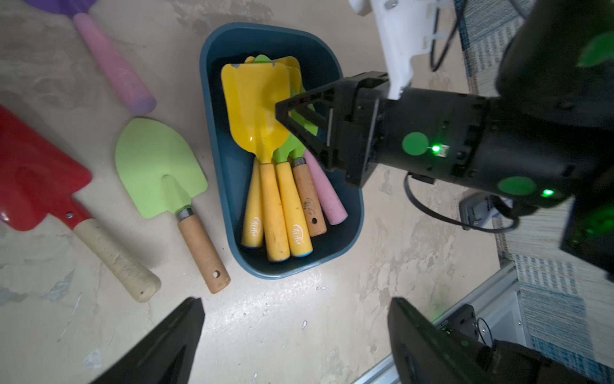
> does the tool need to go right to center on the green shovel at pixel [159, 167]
no
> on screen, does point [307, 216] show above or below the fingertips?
above
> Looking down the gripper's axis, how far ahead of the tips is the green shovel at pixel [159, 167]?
152mm
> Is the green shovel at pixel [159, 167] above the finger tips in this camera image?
yes
